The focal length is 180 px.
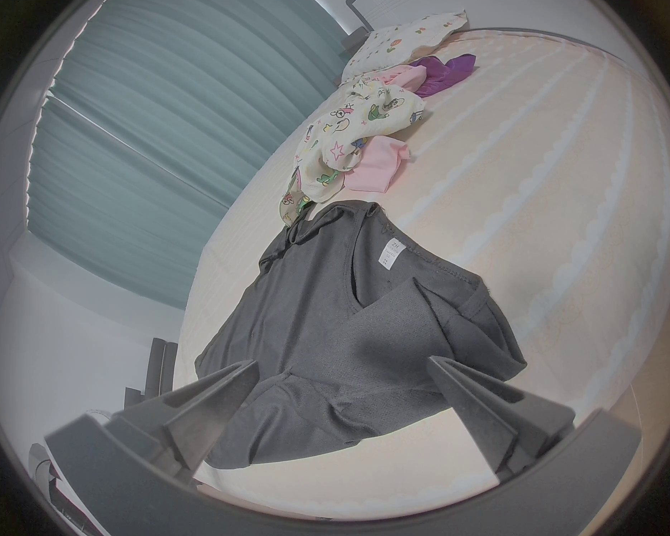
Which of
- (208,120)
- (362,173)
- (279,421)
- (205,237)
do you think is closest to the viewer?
(279,421)

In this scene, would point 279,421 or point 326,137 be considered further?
point 326,137

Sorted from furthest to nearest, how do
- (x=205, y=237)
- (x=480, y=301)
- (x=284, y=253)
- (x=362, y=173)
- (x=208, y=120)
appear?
(x=205, y=237)
(x=208, y=120)
(x=284, y=253)
(x=362, y=173)
(x=480, y=301)

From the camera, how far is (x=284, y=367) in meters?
0.22

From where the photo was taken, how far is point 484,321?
0.11 meters

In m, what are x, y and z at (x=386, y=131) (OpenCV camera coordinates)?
(0.074, -0.199, 0.228)

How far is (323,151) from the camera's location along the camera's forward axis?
0.26 m

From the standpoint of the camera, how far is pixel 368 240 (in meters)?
0.22

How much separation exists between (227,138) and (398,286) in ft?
5.32

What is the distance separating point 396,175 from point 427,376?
245 millimetres

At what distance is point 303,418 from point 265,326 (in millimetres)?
153

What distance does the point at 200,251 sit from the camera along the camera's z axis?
166.8 centimetres

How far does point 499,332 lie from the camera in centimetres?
9.8

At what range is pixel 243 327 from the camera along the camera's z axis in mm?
319

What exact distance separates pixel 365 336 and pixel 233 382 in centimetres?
10.9

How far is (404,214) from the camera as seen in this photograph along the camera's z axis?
0.20 m

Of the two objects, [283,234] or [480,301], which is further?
[283,234]

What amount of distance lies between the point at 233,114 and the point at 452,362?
168.8cm

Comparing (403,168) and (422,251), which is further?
(403,168)

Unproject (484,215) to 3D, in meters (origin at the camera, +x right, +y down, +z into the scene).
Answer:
(0.141, -0.050, 0.142)

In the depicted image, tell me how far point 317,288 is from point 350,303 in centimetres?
6.6

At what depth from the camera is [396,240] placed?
192mm

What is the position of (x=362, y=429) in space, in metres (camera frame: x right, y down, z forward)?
(0.023, 0.137, 0.125)
